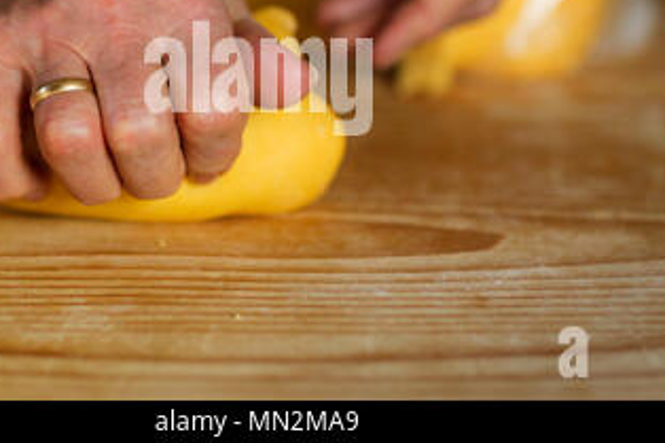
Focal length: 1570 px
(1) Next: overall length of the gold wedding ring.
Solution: Around 0.8 in
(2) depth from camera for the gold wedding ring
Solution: Around 19.4 in
